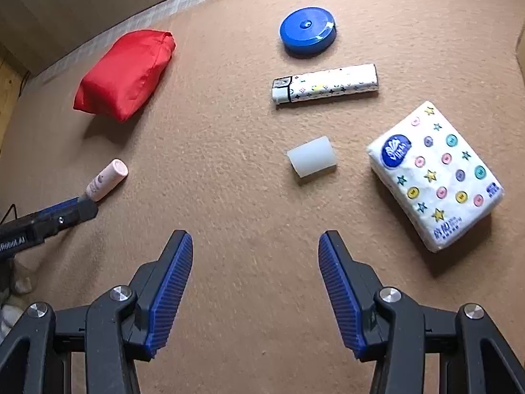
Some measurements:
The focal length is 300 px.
If the patterned lighter at (324, 83) and the red pouch at (125, 71) were accidentally swapped, on which side of the patterned lighter at (324, 83) would the red pouch at (125, 71) then be, left or right?

right

Asked to hand over the left-hand one of the two as seen in the picture, which would you give, the white cap at (311, 155) or the tissue pack at (434, 173)?

the white cap

If the arm's fingers were set just wide enough for the red pouch at (125, 71), would they be too narrow for the white cap at (311, 155)?

no

After rotating the frame by 180°, which direction from the patterned lighter at (324, 83), left or right, would you look to find the red pouch at (125, 71)?

right

Would someone be mistaken to describe the red pouch at (125, 71) as bigger than the white cap at (311, 155)?

no

